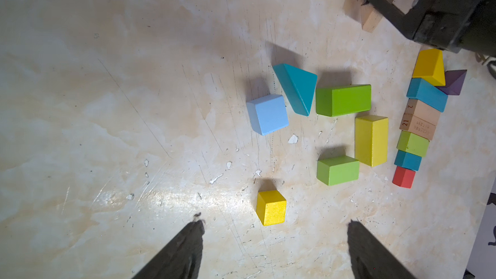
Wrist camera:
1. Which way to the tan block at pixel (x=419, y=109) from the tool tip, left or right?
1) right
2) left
1)
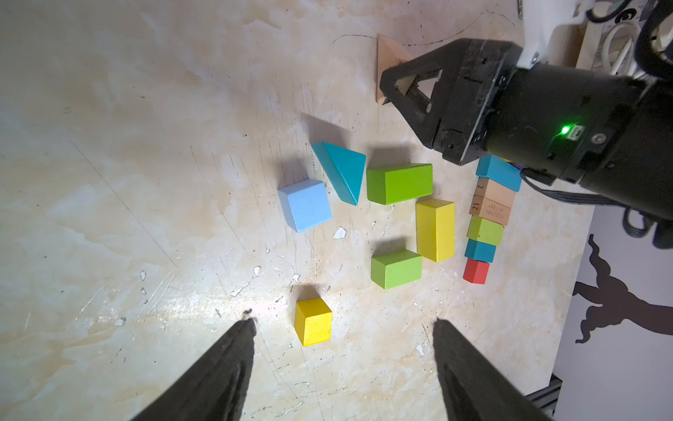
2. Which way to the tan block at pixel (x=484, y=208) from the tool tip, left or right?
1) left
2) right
2)
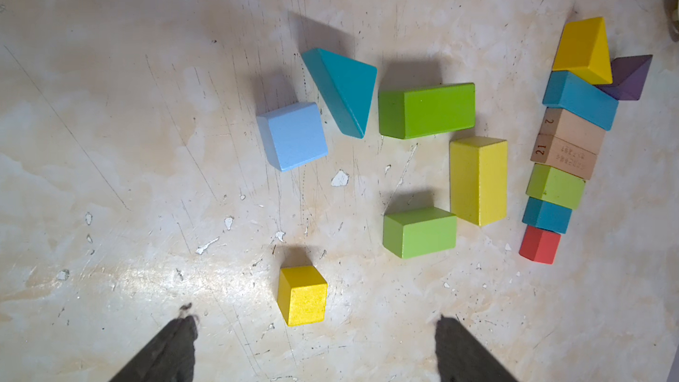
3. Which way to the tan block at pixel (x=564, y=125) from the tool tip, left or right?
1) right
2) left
1)
